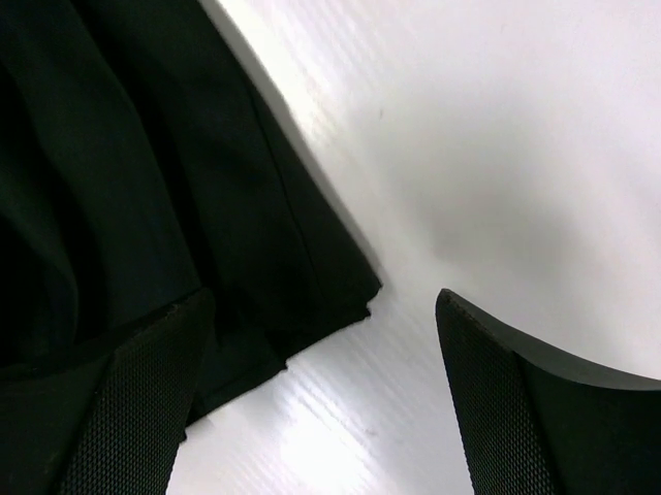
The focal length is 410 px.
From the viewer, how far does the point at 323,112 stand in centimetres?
15.2

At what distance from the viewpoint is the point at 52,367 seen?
7.5cm

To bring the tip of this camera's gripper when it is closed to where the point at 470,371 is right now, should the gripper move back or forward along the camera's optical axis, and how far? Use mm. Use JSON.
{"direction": "back", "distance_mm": 41}

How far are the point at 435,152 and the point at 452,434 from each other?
0.128 meters

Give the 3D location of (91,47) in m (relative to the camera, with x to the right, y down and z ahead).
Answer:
(-0.088, -0.070, 0.141)

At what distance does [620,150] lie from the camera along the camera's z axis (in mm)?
152

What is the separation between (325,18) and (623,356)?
7.25 inches

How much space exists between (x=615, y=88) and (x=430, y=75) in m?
0.068

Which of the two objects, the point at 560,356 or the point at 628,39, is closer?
the point at 560,356

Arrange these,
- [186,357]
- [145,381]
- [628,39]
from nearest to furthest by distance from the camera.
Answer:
1. [145,381]
2. [186,357]
3. [628,39]

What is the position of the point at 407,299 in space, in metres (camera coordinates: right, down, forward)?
(0.028, 0.023, 0.170)

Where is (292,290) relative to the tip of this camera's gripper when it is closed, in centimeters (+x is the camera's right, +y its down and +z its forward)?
(-1.3, -0.1, 1.2)

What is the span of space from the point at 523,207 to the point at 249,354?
5.02 inches

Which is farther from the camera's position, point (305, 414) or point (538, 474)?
point (305, 414)

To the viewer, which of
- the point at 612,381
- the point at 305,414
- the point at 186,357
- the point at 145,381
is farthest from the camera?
the point at 305,414

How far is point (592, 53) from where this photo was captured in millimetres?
145

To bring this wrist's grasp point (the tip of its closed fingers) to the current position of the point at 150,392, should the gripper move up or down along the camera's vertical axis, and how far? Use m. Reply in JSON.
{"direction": "down", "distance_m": 0.018}

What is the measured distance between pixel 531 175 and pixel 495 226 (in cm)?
2.3

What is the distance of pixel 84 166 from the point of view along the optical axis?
0.507 feet

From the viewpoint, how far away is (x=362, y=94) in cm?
15.0

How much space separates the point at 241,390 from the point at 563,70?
0.597 feet

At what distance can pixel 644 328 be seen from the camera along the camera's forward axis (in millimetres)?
170

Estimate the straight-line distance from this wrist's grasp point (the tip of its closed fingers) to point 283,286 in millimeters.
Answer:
20

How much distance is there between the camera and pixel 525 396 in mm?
77

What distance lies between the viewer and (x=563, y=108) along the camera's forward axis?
149mm

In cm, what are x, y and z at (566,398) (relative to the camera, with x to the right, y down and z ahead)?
(3.6, 2.4, 6.3)

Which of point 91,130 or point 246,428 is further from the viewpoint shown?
point 246,428
